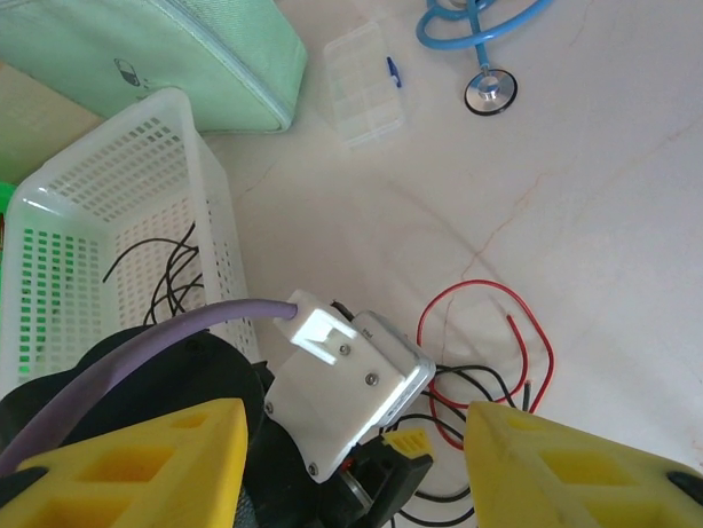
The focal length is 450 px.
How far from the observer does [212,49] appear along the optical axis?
1.183ft

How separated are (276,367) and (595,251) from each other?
286mm

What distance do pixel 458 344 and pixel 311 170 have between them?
230mm

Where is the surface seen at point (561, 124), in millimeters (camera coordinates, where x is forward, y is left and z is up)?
(369, -173, 115)

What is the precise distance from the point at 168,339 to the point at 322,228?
0.317 meters

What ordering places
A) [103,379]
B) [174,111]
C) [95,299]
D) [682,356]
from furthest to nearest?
[95,299] > [174,111] > [682,356] > [103,379]

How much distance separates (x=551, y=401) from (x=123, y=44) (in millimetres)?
446

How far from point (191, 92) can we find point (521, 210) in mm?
326

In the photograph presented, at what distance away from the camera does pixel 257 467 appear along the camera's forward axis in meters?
0.196

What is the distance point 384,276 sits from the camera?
0.400 m

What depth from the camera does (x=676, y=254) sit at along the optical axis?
1.025 feet

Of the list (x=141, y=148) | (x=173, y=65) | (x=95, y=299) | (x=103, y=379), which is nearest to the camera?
(x=103, y=379)

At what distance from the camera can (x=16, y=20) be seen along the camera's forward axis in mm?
364

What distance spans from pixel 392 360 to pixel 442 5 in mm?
399

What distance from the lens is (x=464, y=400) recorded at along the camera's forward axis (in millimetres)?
346

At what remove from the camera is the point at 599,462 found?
0.070 m

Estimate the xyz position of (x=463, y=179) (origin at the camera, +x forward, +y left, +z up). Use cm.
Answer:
(39.2, -9.7, 7.4)

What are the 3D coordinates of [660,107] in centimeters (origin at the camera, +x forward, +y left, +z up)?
(34.1, -23.6, 12.0)

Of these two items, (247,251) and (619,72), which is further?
(247,251)

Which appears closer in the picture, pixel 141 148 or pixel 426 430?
pixel 426 430

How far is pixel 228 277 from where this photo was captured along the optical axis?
1.322 ft

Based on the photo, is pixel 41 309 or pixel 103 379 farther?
pixel 41 309

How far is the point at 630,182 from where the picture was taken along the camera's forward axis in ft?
1.102
